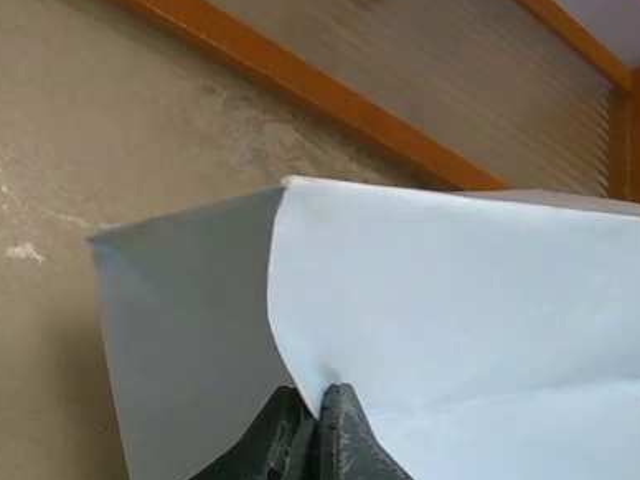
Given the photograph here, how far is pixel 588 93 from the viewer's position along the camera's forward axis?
21.72 inches

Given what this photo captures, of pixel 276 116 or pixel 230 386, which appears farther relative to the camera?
pixel 276 116

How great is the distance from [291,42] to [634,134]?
316 mm

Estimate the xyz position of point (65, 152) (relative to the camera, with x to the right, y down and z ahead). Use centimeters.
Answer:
(-10.2, -3.5, 29.2)

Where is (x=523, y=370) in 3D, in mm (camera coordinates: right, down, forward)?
(54, 35, 184)

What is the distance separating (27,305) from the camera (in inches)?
10.59

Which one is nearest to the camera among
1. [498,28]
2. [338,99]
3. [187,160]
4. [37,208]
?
[37,208]

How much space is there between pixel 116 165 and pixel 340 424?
8.58 inches

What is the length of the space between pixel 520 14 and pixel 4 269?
39.1 centimetres

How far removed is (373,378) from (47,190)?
0.589 feet

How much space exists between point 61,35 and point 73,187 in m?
0.07

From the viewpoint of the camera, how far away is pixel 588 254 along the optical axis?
0.594 feet

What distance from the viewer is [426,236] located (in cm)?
15.5

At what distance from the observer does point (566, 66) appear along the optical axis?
1.758 feet

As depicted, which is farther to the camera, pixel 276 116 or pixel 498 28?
pixel 498 28

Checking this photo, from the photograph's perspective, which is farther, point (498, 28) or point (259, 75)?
point (498, 28)

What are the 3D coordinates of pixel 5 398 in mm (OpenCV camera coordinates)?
(-112, 57, 256)

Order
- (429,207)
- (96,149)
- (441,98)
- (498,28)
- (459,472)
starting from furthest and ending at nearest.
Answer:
(498,28) → (441,98) → (96,149) → (459,472) → (429,207)

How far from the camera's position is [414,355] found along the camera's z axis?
16.3 cm

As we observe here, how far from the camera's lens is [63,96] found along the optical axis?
297 millimetres

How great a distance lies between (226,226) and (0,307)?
0.15 m

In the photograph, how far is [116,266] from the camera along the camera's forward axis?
0.19 meters

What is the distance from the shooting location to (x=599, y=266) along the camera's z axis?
0.18 m
